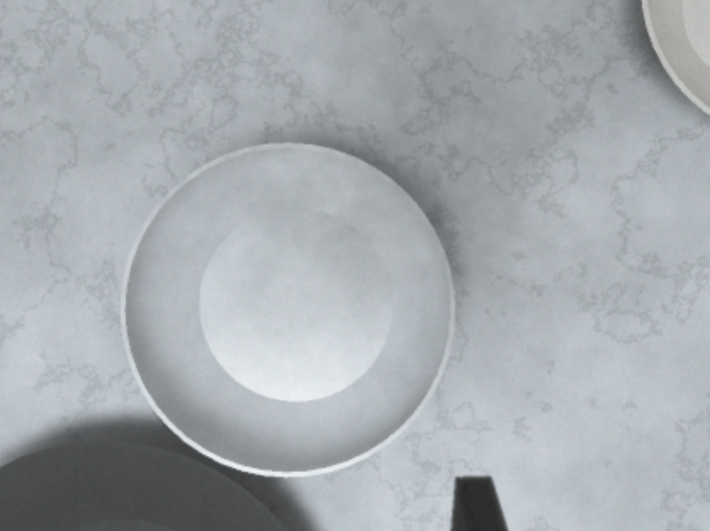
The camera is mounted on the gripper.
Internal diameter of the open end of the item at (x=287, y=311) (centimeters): 14.9
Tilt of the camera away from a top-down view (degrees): 1
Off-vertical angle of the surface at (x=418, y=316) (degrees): 46
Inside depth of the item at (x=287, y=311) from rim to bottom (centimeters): 3.3
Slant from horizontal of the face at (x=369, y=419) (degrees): 51
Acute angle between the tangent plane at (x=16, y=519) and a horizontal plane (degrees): 28
